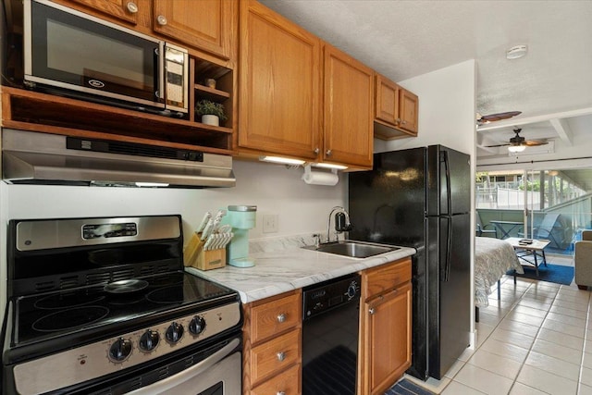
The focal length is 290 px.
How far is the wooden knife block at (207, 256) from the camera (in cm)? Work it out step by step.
Opposite edges: (183, 251), (226, 251)
Physical size ~ 21.8 cm
Size in pixels = 226 - 183 = 43 px
Distance from the camera = focal length * physical size / size in pixels = 290 * 21.8 / 43 = 147.0 cm
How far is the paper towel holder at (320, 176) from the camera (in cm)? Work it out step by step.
Opposite edges: (303, 173), (339, 179)
Physical size ~ 26.1 cm
Size in pixels = sqrt((339 - 303)**2 + (179 - 173)**2) = 36 px
Distance from the camera = focal length * physical size / size in pixels = 290 * 26.1 / 36 = 210.2 cm
